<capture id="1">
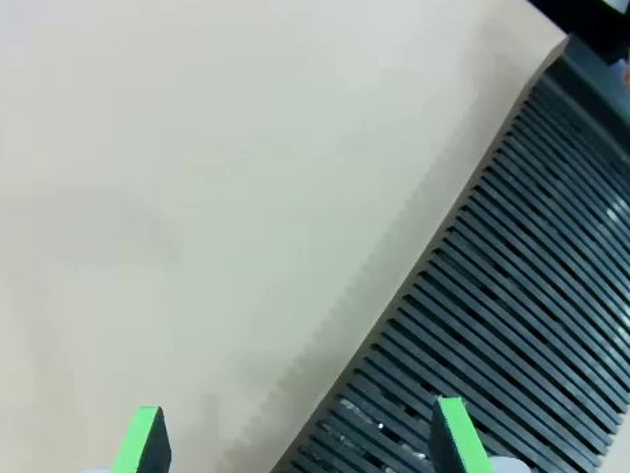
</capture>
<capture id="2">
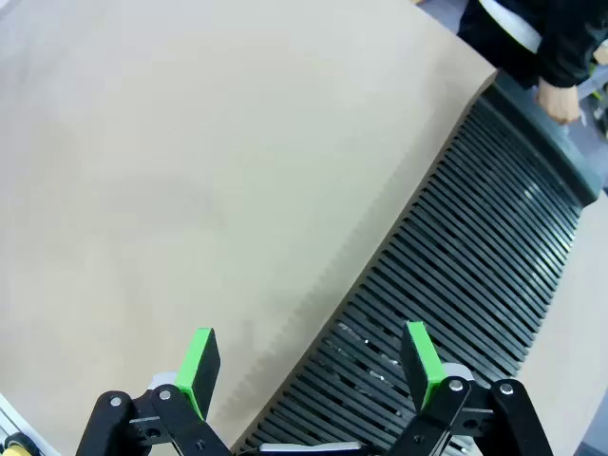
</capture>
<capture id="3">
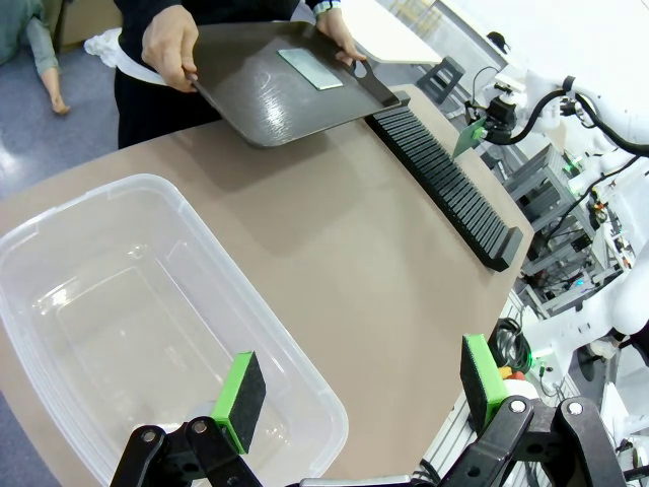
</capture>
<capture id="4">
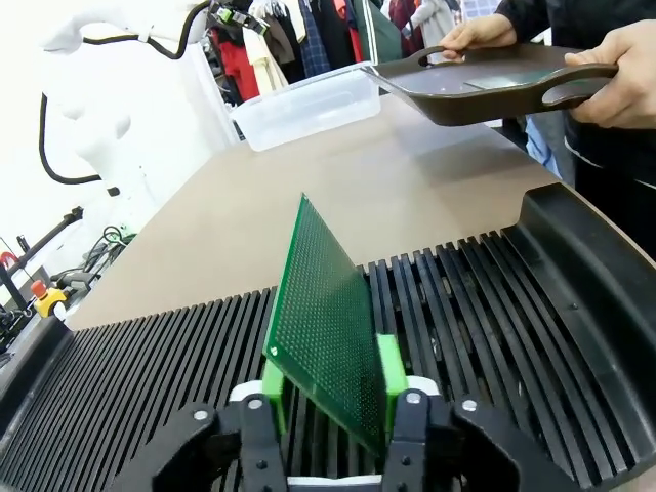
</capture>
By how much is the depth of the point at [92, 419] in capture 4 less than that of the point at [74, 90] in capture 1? 75 millimeters
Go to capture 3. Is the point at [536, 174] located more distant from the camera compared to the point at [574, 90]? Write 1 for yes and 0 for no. 1
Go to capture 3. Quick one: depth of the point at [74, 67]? 1523 millimeters
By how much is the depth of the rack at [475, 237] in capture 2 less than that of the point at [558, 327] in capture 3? 559 millimeters
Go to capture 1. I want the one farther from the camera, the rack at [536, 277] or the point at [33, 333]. the rack at [536, 277]
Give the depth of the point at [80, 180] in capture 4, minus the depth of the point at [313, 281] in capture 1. 610 millimeters
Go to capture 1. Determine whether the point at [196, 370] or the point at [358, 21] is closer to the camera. the point at [196, 370]
